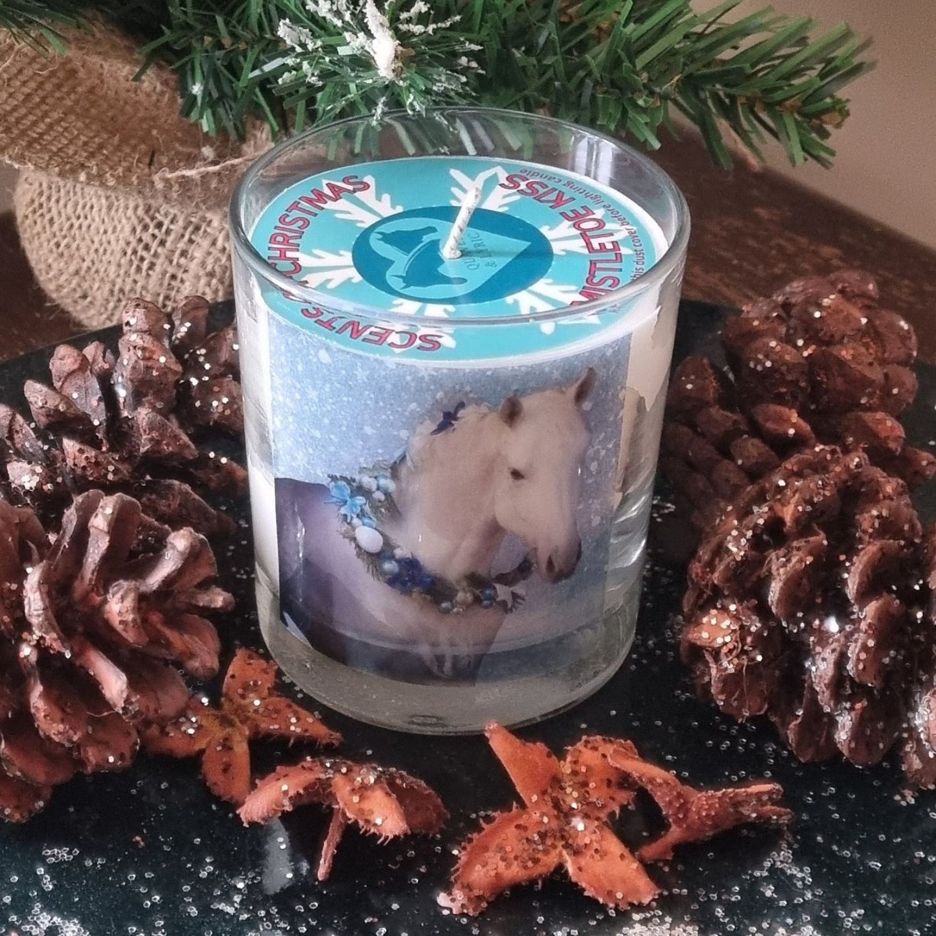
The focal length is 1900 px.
<question>teleop here, will the scented candle fit between the pads at 1 inch open? Reply YES or NO.</question>
<answer>NO.</answer>
<question>I want the one farther from the camera, the scented candle or the burlap wrapped base located at x=118, y=247.</question>
<answer>The burlap wrapped base.</answer>
